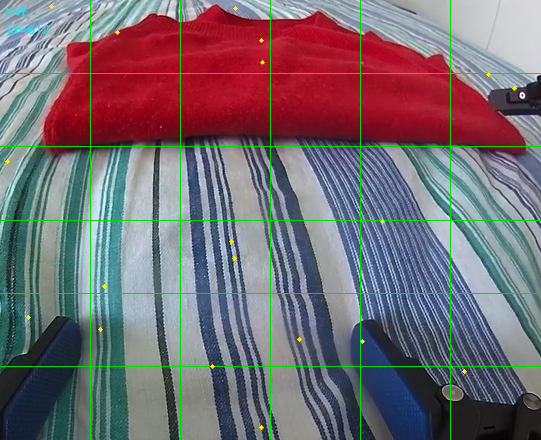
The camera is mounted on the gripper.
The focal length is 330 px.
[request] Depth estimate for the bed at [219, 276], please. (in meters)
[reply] Roughly 0.106 m.
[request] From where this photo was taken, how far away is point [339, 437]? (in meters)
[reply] Roughly 0.077 m.
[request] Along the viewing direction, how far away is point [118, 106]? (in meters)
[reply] Roughly 0.147 m.
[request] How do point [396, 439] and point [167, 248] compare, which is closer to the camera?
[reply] Point [396, 439].
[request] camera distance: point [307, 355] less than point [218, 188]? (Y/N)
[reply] Y.
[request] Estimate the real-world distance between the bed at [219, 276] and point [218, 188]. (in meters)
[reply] Roughly 0.042 m.
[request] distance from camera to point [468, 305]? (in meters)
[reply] Roughly 0.112 m.
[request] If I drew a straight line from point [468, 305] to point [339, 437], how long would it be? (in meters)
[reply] Roughly 0.074 m.
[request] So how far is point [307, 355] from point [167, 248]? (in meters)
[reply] Roughly 0.059 m.
